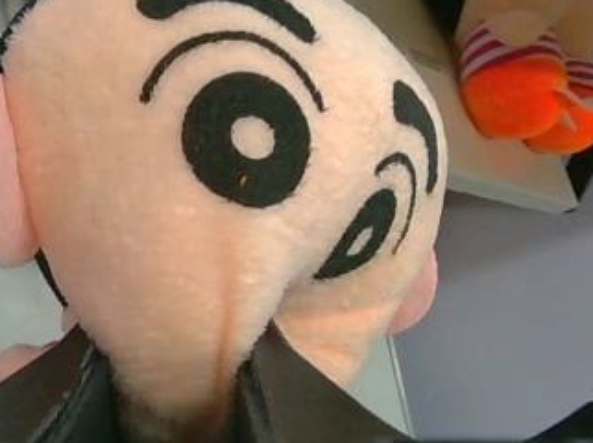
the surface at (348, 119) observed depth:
12 centimetres
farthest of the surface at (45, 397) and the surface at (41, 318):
the surface at (41, 318)
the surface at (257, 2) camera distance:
12 centimetres
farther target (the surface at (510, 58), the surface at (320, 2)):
the surface at (510, 58)
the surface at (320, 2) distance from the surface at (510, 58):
42 centimetres
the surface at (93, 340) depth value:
11 centimetres
